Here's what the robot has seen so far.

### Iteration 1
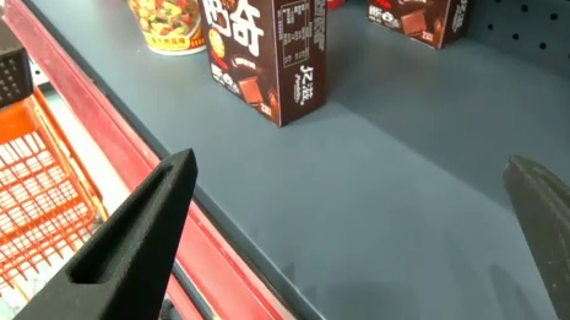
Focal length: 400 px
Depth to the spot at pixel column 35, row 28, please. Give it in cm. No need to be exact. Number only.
44
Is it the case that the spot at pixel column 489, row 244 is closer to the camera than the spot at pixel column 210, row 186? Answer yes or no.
Yes
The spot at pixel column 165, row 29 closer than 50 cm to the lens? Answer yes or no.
Yes

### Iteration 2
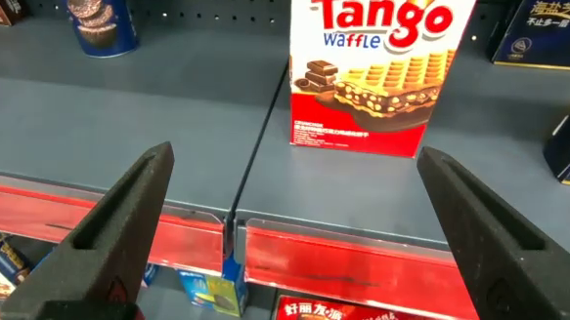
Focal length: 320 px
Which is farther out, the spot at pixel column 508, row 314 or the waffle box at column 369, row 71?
waffle box at column 369, row 71

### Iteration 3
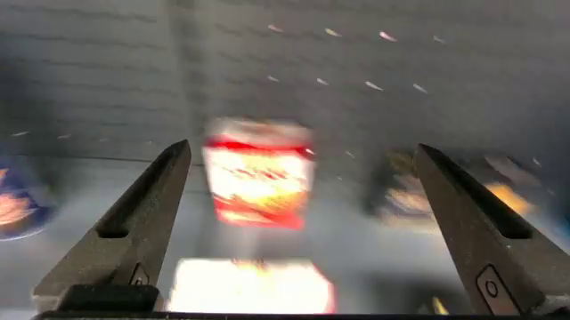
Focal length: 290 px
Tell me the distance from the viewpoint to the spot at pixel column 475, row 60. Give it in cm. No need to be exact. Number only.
28
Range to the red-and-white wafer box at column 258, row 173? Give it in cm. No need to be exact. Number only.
32
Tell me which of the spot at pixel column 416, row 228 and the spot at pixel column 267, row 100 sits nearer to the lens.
spot at pixel column 267, row 100

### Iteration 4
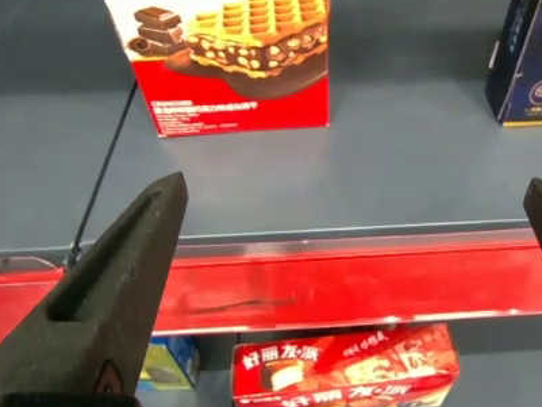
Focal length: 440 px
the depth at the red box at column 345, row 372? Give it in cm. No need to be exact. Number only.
46
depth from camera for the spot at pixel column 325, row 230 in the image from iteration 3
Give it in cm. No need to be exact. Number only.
40
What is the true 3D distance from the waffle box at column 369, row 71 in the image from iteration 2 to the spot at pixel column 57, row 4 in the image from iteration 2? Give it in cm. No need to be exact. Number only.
47
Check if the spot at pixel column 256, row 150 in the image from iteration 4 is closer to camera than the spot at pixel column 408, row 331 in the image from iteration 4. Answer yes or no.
Yes
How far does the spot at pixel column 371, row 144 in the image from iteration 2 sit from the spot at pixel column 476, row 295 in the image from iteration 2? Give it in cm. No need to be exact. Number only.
17
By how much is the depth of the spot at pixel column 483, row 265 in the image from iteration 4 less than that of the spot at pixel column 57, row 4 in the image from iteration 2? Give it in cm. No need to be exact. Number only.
25
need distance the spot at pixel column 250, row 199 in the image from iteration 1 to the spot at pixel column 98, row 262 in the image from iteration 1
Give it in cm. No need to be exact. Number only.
15
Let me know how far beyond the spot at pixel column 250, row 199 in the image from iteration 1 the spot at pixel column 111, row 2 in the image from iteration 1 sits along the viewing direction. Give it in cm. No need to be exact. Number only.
23
